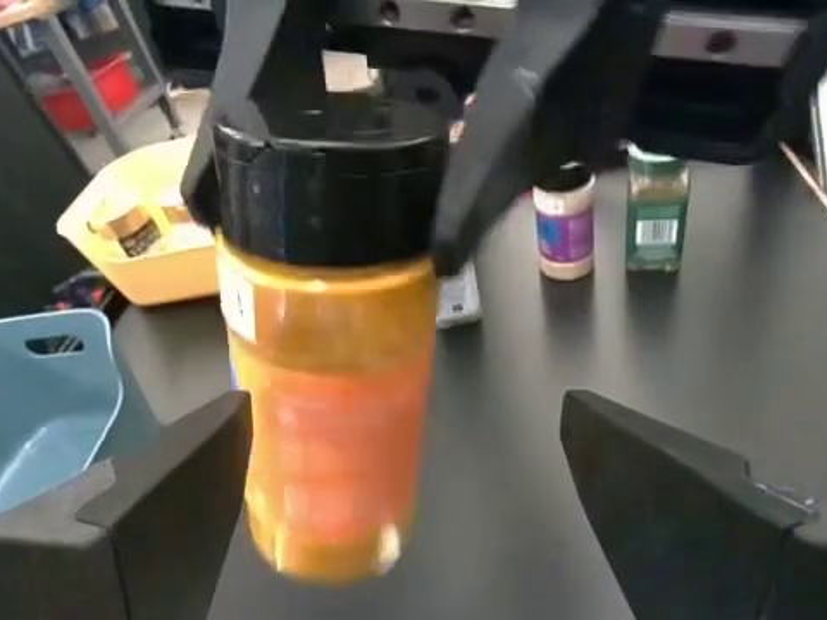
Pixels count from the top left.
wrist image vertical delta from the gripper's centerline to the orange jar at (x=321, y=429) ... Down by 0.2 inches
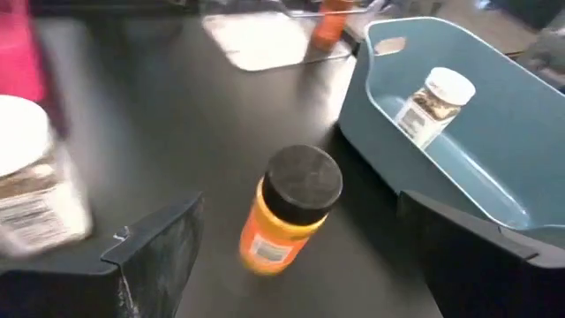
wrist image vertical delta from the gripper's centerline to the dark lid at (x=291, y=208) ... Down by 0.9 inches
